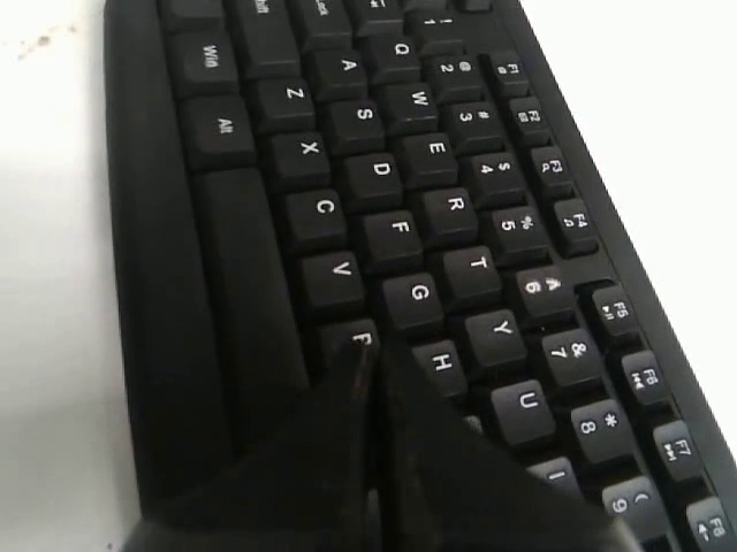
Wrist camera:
> Tell me the distance between the camera and the keyboard at 380,171. A rough figure will do. Say it as you would aloud.
sixteen centimetres
> Looking at the wrist camera feed, what's the up/down separation between the keyboard at 380,171 and the gripper's pointing line? A rough figure will do. Say it as you would aloud.
four centimetres up
